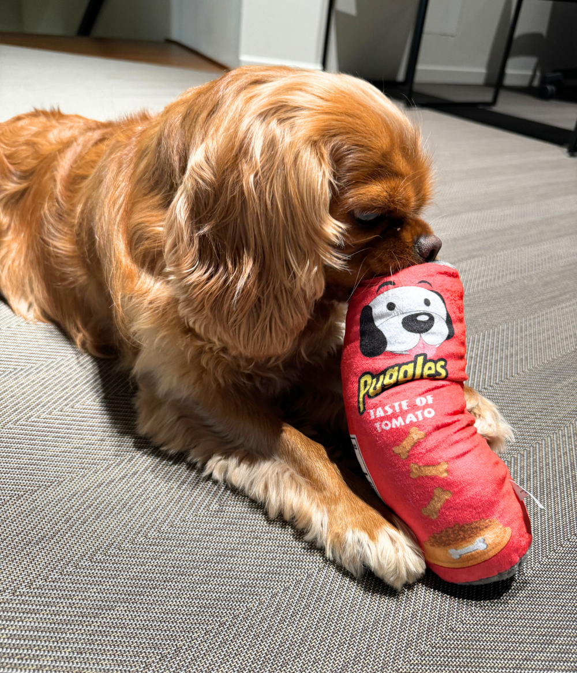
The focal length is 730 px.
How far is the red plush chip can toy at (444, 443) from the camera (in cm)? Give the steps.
Opposite edges: (382, 278), (475, 585)
Physical size: about 21.9 cm
Size in pixels = sqrt((475 - 382)^2 + (585 - 278)^2) = 321 px
Depth = focal length * physical size / size in pixels = 730 * 21.9 / 321 = 49.8 cm
